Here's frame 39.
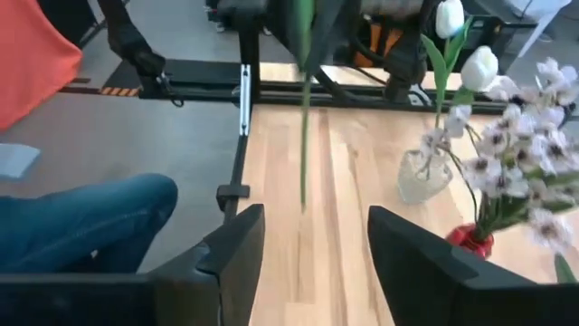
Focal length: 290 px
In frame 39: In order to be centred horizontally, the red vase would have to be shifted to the left.
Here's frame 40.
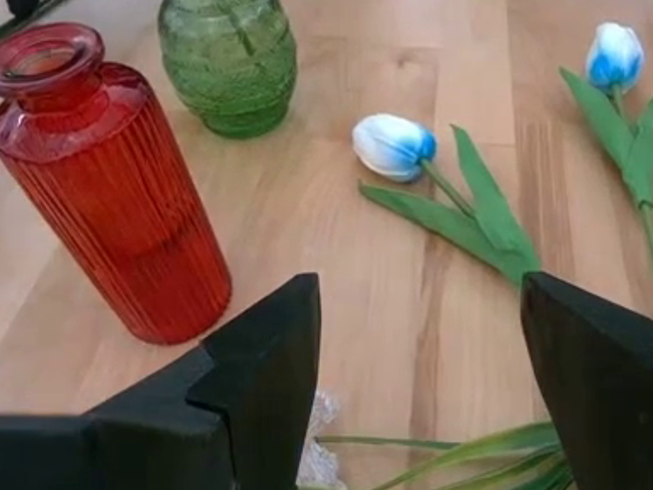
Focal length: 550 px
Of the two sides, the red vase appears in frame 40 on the left.
